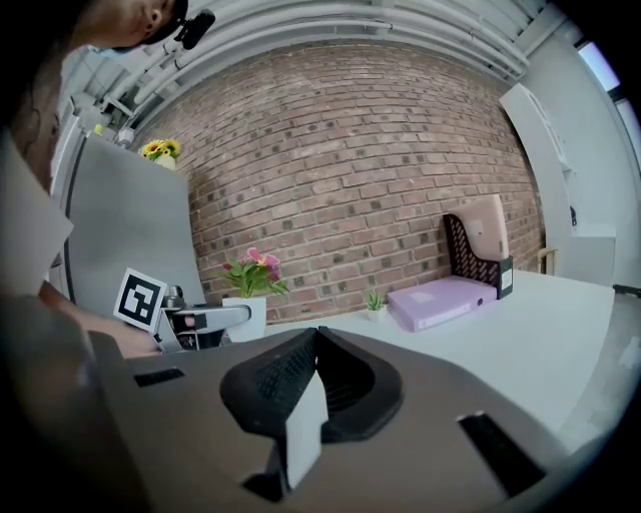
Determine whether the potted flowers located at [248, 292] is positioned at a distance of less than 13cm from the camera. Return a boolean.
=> false
